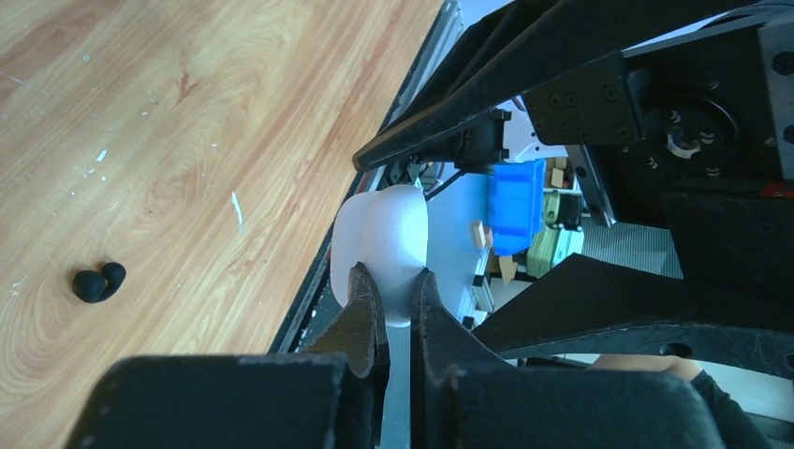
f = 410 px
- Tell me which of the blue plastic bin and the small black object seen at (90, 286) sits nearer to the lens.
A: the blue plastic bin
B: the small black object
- B: the small black object
